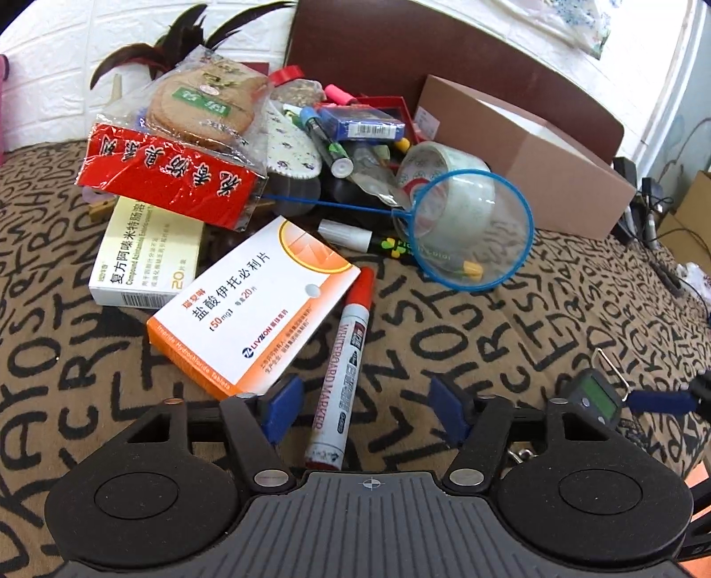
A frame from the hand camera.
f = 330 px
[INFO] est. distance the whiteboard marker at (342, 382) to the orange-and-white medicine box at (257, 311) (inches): 2.1
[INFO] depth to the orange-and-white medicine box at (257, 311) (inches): 6.2
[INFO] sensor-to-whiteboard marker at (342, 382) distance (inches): 5.7
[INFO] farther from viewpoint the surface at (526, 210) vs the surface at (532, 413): surface at (526, 210)
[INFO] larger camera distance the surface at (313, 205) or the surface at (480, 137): surface at (480, 137)
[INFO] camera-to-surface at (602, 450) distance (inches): 2.3
